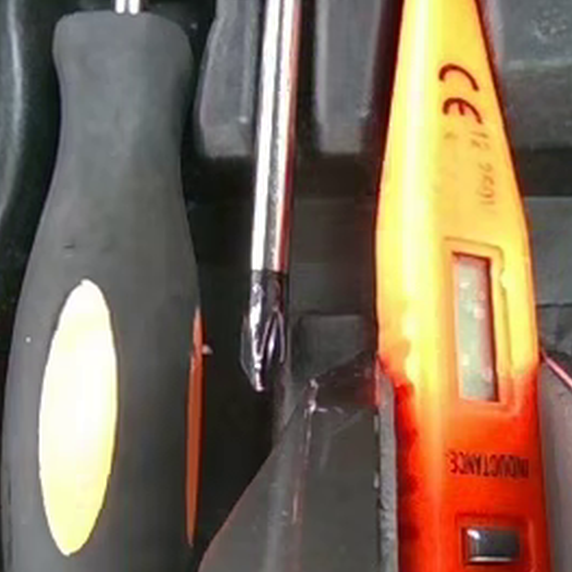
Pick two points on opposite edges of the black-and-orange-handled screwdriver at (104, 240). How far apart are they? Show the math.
Real size ≈ 1.9 cm
Endpoints: (38, 237), (192, 245)
Size in pixels = √((192 − 38)² + (245 − 237)²) = 154 px
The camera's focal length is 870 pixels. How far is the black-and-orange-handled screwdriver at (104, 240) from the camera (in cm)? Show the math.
Distance from the camera = focal length × real size / size in pixels = 870 × 1.9 / 154 = 10.7 cm
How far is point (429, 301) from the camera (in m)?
0.094
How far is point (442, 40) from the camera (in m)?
0.108
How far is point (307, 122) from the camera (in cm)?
11.6
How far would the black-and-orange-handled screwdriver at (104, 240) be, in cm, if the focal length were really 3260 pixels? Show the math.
Distance from the camera = focal length × real size / size in pixels = 3260 × 1.9 / 154 = 40.2 cm
